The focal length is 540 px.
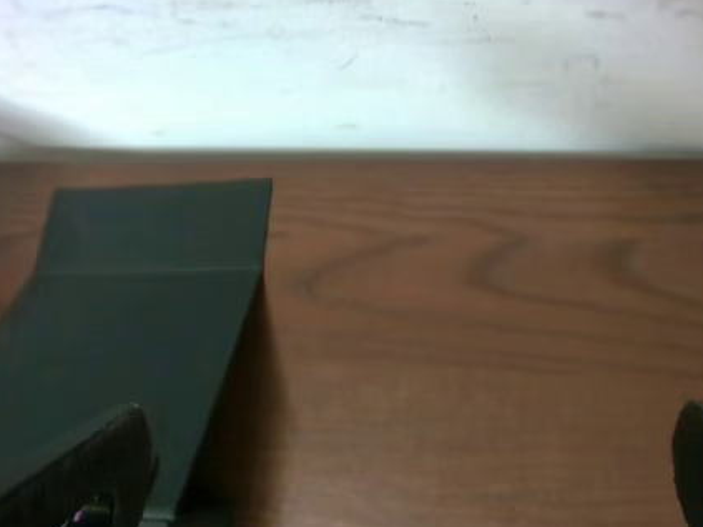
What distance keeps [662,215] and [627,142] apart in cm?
6.2

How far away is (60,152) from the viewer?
51.7cm

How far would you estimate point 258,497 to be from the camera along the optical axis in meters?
0.373

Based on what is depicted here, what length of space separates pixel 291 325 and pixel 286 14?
0.696 feet

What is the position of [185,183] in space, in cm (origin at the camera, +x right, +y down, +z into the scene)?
(-13.9, -6.8, 46.9)

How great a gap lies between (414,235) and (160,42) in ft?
0.724

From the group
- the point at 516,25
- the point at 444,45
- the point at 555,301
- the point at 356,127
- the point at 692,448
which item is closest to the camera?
the point at 692,448

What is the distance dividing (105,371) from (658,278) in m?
0.391

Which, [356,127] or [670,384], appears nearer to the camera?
[670,384]

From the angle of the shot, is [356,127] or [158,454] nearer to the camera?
[158,454]

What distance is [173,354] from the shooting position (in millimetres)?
395

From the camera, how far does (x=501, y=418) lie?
352 mm

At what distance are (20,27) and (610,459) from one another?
484 millimetres

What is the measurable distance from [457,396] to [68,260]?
33.6 cm

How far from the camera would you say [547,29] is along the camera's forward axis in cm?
30.0

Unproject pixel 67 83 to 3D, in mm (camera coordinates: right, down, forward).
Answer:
(-220, -140, 437)

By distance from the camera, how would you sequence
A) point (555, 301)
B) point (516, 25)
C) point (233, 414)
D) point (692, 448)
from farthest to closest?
point (233, 414)
point (555, 301)
point (516, 25)
point (692, 448)

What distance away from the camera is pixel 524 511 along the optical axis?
0.331 meters

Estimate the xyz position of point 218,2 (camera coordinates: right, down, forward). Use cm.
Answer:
(-7.9, -15.7, 32.8)

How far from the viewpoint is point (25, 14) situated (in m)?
0.369

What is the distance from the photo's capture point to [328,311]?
403mm

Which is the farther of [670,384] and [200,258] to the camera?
[200,258]

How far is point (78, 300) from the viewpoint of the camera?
1.476 feet
